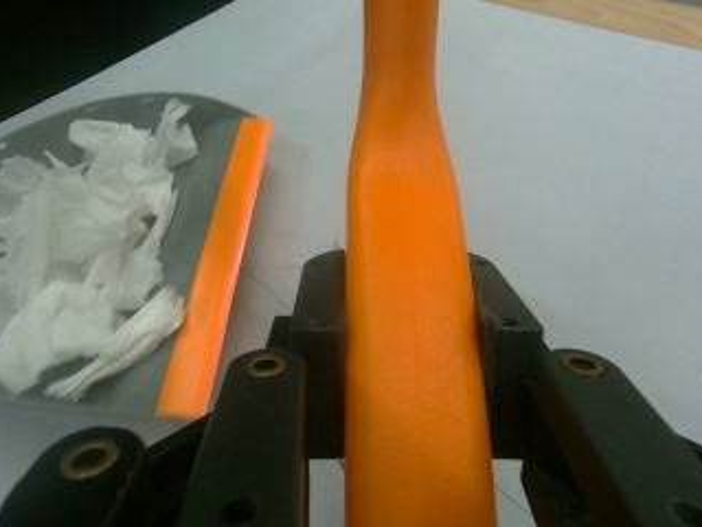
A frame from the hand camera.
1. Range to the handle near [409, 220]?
0.094 meters.
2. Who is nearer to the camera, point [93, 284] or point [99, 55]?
Point [93, 284].
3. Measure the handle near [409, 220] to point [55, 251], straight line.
0.176 meters.
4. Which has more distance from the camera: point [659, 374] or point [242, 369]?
Point [659, 374].
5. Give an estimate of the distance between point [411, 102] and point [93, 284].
0.164 meters.
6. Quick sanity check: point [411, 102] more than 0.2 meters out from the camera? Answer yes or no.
No.
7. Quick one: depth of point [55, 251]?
0.204 meters.
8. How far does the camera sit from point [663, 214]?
0.227 meters.
